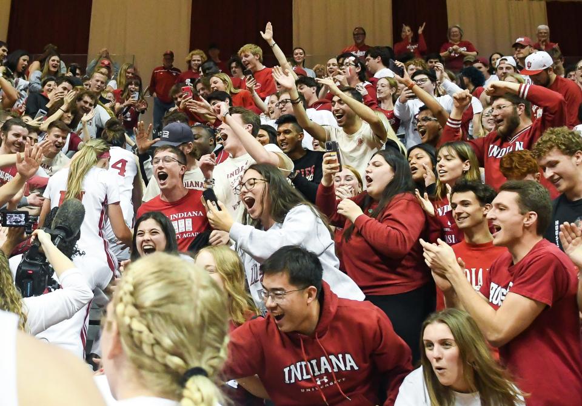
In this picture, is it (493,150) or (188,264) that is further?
(493,150)

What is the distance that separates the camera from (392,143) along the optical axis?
5996mm

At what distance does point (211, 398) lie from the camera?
59.2 inches

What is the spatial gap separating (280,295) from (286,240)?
0.62m

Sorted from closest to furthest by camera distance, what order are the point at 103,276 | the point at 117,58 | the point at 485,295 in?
the point at 485,295, the point at 103,276, the point at 117,58

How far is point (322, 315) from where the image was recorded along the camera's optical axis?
319 cm

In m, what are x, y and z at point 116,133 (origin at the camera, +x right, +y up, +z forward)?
(-1.88, 0.75, 7.52)

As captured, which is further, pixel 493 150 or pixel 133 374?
pixel 493 150

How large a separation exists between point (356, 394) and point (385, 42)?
1348 cm

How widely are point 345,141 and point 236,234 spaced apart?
2.80 m

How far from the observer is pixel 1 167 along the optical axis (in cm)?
566

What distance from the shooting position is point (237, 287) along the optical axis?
4004mm

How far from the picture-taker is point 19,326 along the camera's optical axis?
108 inches

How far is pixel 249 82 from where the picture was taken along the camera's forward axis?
9.38 meters

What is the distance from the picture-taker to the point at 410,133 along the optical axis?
301 inches

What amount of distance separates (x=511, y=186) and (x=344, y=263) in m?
1.26

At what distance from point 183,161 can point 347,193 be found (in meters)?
1.25

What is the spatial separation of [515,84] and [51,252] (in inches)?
147

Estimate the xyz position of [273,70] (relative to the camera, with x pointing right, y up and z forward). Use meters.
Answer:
(-0.17, 1.24, 6.57)

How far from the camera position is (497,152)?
5660 mm

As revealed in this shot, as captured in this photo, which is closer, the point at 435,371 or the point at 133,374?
the point at 133,374

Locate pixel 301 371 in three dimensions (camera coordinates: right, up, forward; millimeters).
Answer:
(48, -766, 3186)

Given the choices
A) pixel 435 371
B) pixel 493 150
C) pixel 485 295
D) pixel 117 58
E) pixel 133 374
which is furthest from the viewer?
pixel 117 58
